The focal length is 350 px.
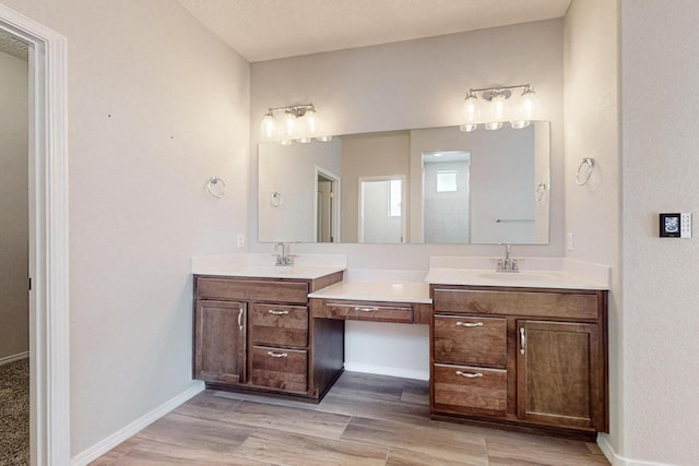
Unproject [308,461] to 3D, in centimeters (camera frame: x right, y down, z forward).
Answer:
(-20, 114, 175)

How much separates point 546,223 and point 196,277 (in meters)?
2.48

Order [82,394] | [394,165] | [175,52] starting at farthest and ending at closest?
[394,165]
[175,52]
[82,394]

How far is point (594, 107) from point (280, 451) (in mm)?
2522

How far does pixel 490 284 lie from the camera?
1.96m

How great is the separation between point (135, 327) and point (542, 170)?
9.18 ft

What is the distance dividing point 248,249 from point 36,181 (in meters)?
1.64

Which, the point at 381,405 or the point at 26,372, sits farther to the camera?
the point at 26,372

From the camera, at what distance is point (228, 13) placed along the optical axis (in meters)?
2.39

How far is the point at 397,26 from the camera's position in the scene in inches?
99.8

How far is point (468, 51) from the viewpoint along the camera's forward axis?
2584 mm

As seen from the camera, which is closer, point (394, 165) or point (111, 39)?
point (111, 39)

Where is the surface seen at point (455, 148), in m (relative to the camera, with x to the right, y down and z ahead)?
(0.79, -0.62, 2.60)

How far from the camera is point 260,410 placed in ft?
7.36

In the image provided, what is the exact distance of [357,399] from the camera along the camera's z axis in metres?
2.38

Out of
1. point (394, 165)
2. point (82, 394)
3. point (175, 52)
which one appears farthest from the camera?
point (394, 165)

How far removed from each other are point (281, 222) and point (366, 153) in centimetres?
93

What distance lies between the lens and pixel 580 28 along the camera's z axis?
2.13 m

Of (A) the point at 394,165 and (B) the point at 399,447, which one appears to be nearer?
(B) the point at 399,447

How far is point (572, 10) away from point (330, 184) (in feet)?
6.54

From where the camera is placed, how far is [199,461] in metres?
1.74

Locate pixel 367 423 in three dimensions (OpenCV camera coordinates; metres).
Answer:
(0.11, 1.14, 2.08)

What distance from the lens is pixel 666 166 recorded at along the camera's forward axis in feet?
5.28
